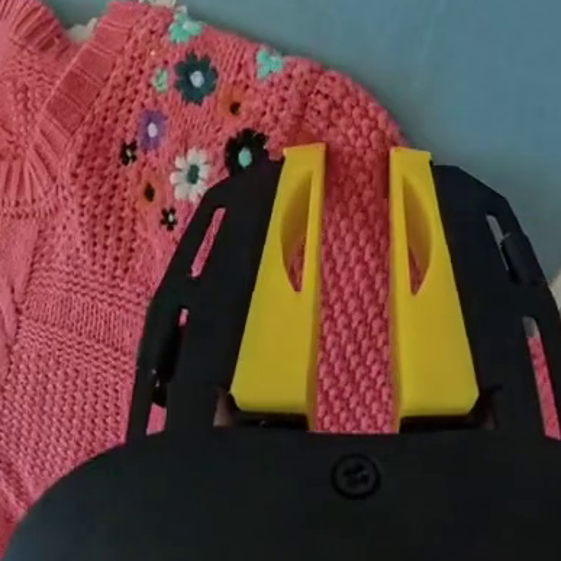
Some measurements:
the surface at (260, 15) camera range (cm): 18.8
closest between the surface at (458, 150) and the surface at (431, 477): surface at (431, 477)
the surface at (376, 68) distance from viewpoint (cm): 18.0
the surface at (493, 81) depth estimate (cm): 16.6
